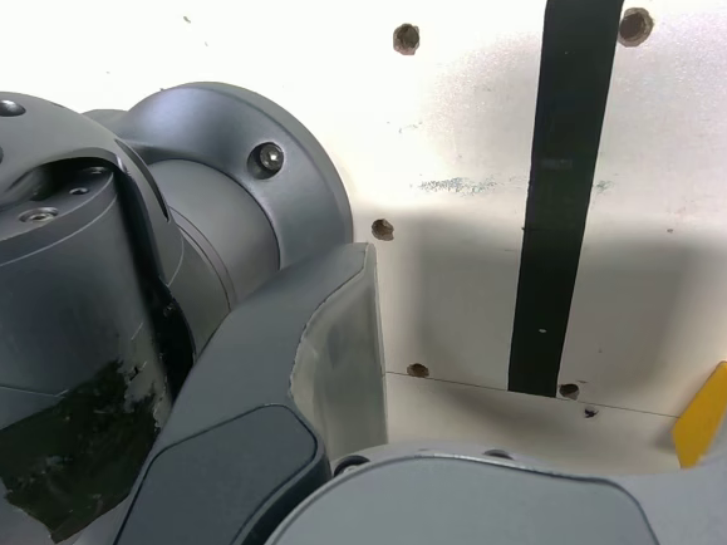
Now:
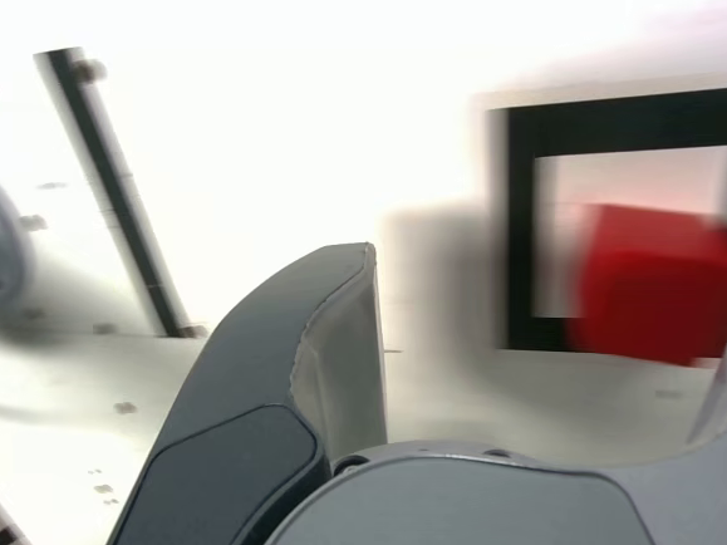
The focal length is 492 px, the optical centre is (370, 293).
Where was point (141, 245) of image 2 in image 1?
[544, 279]
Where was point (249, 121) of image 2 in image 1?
out of view
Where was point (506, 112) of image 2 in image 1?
out of view
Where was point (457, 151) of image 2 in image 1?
out of view
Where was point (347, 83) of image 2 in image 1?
out of view
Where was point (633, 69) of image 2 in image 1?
out of view
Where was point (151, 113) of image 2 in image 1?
[692, 103]
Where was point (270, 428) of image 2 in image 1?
on the gripper
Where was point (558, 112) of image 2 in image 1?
out of view
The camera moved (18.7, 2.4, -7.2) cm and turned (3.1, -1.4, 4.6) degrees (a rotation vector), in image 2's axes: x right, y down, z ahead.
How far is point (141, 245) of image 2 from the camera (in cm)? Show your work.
Match in image 1: (544, 279)
Lens distortion: small
Without the rotation = (544, 279) rotated by (-3.1, 1.4, -4.6) degrees = (557, 291)
Disparity in x = 557 − 141 = 416 px
Pixels from centre = 557 − 370 = 187 px
Depth = (focal length × move right − pixels from centre × move ahead) / disparity = (492 × 18.7 − 187 × (-7.2)) / 416 = (9200.4 − (-1346.4)) / 416 = 10546.8 / 416 = 25.4 cm
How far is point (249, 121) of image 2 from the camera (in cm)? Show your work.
Match in image 1: out of view, so can't triangulate
Estimated depth ≈ 20.2 cm
